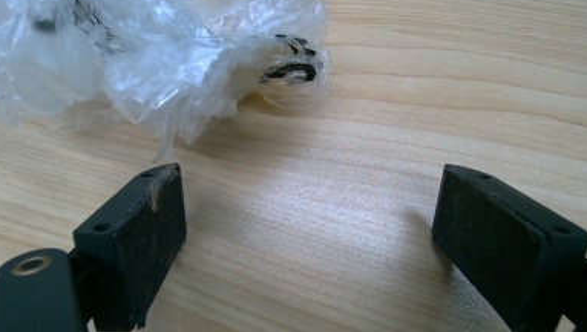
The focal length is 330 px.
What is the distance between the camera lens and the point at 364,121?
124mm

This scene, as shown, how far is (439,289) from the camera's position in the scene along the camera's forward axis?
96 millimetres

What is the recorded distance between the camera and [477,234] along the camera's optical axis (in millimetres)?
75

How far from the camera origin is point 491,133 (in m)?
0.12

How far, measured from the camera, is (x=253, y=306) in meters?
0.09

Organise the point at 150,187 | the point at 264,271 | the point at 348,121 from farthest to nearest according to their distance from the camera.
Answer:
the point at 348,121
the point at 264,271
the point at 150,187

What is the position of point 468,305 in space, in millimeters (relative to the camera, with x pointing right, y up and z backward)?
(49, -39, -94)

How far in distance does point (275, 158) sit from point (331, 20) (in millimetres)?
75

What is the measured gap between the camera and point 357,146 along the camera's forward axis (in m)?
0.12

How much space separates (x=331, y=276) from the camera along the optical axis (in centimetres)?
9.7

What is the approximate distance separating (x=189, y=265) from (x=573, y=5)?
0.20 metres

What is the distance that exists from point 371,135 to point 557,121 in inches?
2.77

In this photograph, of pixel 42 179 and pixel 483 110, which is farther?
pixel 483 110

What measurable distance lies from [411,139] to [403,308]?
58 millimetres

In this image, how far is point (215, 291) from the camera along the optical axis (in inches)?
3.68

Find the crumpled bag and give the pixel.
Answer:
(132, 58)

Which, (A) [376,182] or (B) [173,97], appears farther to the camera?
(A) [376,182]

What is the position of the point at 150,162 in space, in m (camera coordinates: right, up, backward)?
(-0.049, 0.001, -0.113)
